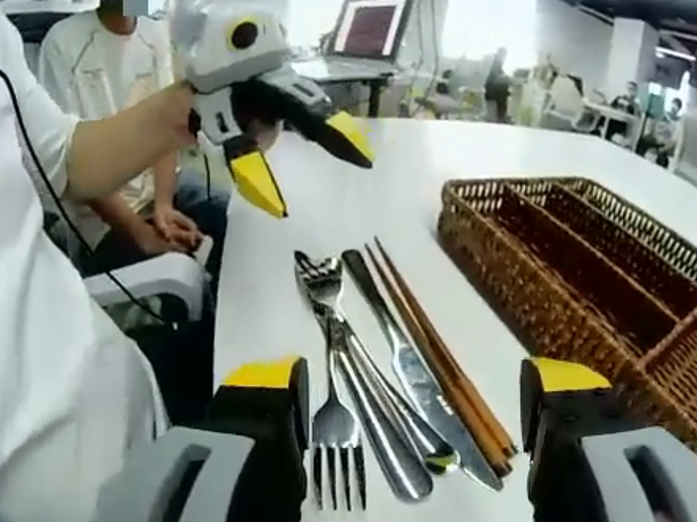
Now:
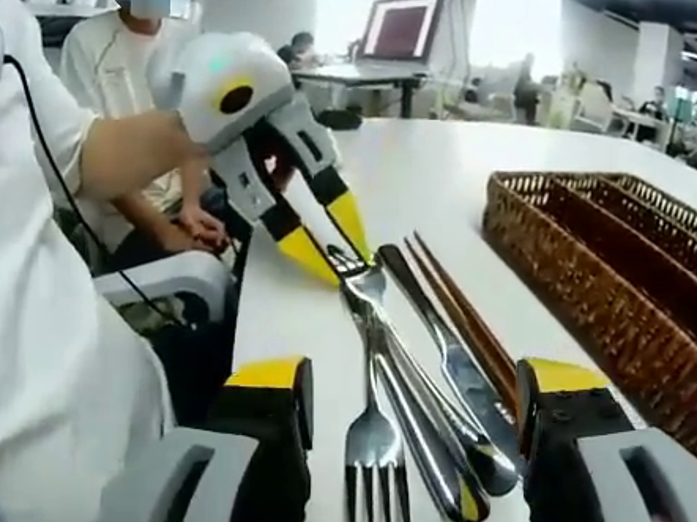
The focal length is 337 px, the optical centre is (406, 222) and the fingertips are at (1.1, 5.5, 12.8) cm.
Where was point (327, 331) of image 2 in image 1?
[295, 330]
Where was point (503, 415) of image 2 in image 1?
[444, 407]
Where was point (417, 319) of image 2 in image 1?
[373, 320]
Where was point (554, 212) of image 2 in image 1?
[508, 216]
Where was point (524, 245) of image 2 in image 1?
[474, 249]
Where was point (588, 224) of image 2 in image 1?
[539, 229]
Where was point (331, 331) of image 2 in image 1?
[299, 330]
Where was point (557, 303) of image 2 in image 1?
[502, 305]
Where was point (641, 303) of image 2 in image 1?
[573, 310]
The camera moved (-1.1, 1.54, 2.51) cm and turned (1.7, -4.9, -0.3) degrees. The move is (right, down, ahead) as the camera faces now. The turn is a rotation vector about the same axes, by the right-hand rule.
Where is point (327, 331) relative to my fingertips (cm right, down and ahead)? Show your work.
Same point in image 1: (295, 330)
Lens distortion: small
Without the rotation = (295, 330) rotated by (-1.7, 4.9, 0.3) degrees = (325, 338)
Shift in y = 338 - 331 = 7 px, too small to triangulate
Depth: about 18.6 cm
Right of the camera: about -4.7 cm
Down from the camera: about 6.5 cm
From the fingertips = (right, down, depth) - fingertips = (-4.7, 6.5, 18.6) - (1.1, 5.5, 12.8) = (-5.8, 1.0, 5.8) cm
Between the fingers? no
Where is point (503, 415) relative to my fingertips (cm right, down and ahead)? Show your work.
Same point in image 1: (444, 407)
Lens distortion: too large to triangulate
Depth: about 14.1 cm
Right of the camera: about 4.8 cm
Down from the camera: about 9.6 cm
From the fingertips = (right, down, depth) - fingertips = (4.8, 9.6, 14.1) - (1.1, 5.5, 12.8) = (3.7, 4.1, 1.3) cm
Between the fingers? no
